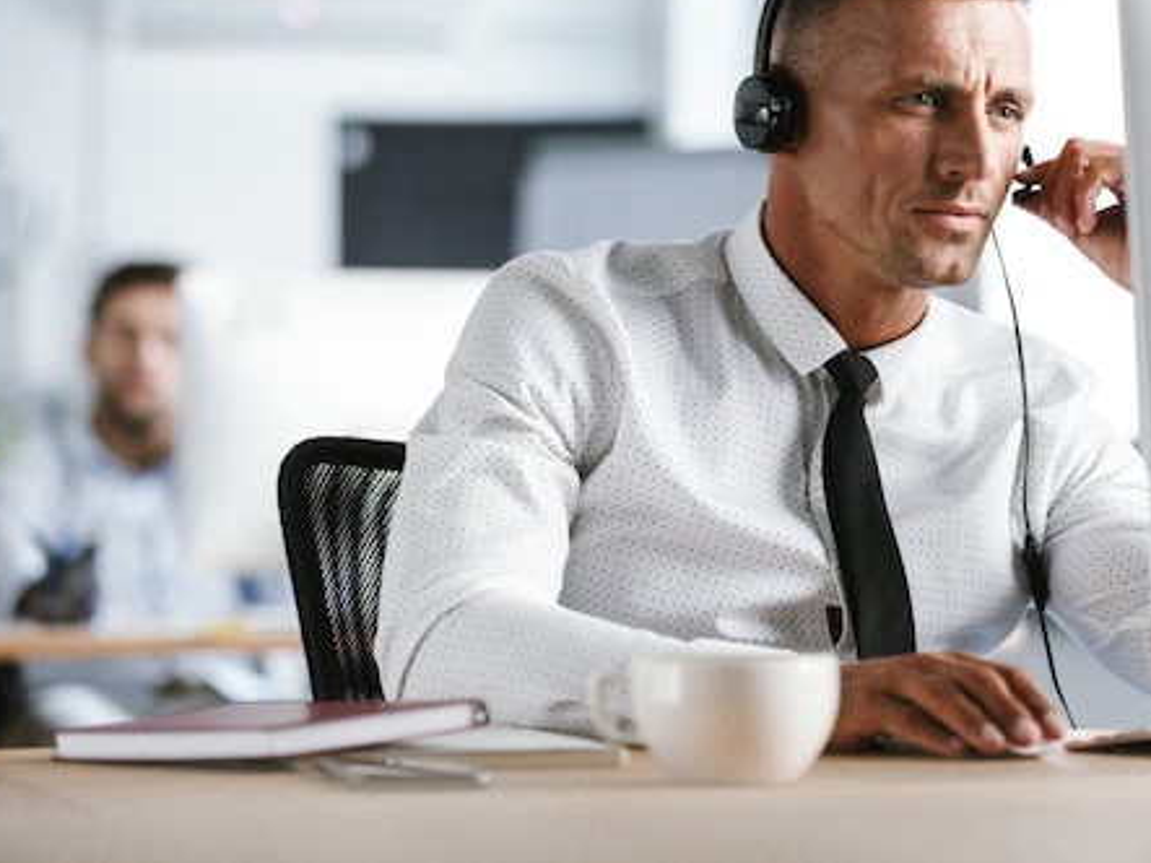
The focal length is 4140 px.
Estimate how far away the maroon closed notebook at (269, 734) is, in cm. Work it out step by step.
Opposite edges: (56, 740), (487, 718)
True span ≈ 20.8 cm
Apparent span = √((487 − 56)² + (740 − 718)²) = 432 px
Distance from the camera = focal length × true span ÷ apparent span = 4140 × 20.8 ÷ 432 = 199.3 cm
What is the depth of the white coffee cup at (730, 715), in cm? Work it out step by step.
Opposite edges: (589, 703), (838, 717)
True span ≈ 11.6 cm
Apparent span = √((838 − 589)² + (717 − 703)²) = 249 px
Distance from the camera = focal length × true span ÷ apparent span = 4140 × 11.6 ÷ 249 = 192.9 cm
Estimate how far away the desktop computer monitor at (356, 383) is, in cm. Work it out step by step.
Opposite edges: (182, 285), (486, 283)
True span ≈ 29.5 cm
Apparent span = √((486 − 182)² + (285 − 283)²) = 304 px
Distance from the camera = focal length × true span ÷ apparent span = 4140 × 29.5 ÷ 304 = 401.7 cm
